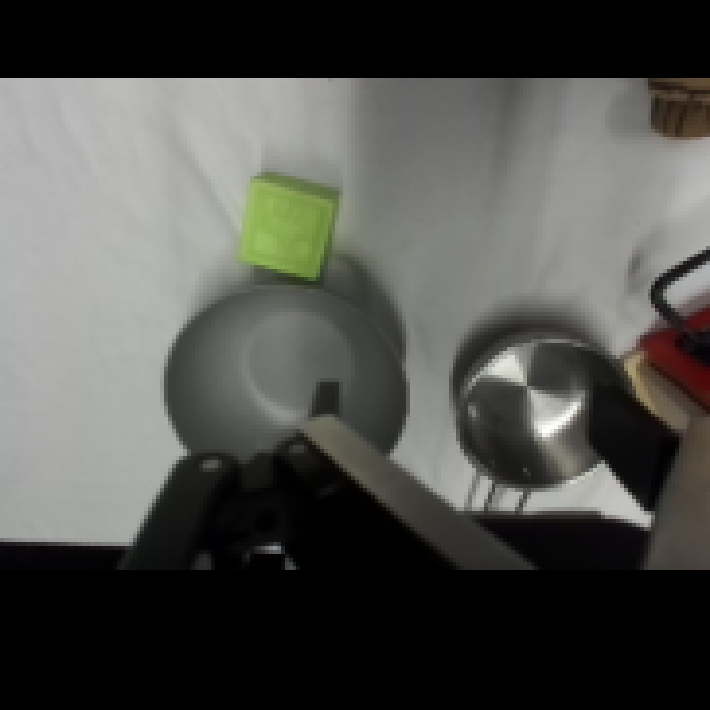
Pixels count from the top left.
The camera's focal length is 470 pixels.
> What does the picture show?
A robot gripper is over a white cloth with a gray bowl, a shiny metal pot and a green block on it.
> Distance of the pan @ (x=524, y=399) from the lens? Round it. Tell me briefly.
That's 15 inches.
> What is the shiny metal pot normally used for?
Cooking food
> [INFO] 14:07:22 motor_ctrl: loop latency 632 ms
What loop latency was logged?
The logged loop latency was 632 ms.
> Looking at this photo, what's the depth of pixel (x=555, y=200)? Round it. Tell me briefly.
The camera is 13 inches from pixel (x=555, y=200).
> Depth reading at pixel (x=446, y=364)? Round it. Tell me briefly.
Looks like 15 inches.
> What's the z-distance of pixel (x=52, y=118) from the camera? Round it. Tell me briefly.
Around 13 inches.
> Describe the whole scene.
A white cloth covers the surface, with a gray bowl, a green block and a shiny metal pot on it. A red object with a black handle and part of a brown object are at the right edge. Dark gripper fingers reach in from the bottom.
